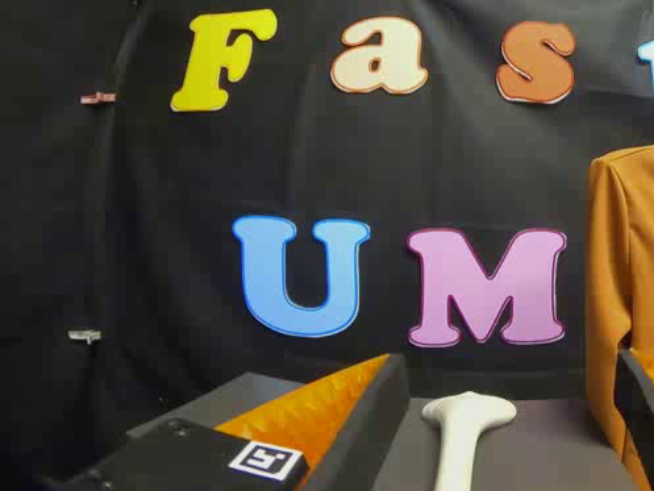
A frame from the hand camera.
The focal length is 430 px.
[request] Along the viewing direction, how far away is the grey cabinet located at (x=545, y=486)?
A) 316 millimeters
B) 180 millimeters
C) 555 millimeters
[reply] A
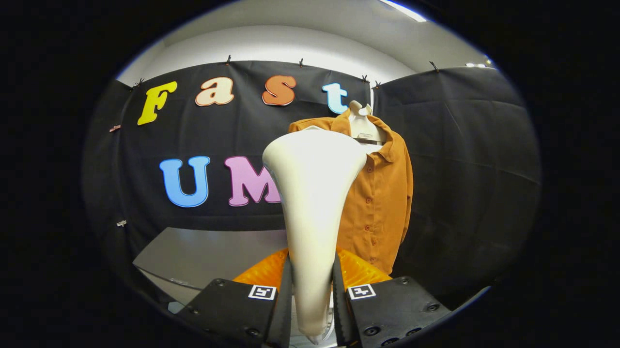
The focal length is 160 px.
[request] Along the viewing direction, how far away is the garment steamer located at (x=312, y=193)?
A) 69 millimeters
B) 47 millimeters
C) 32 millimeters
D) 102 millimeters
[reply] D
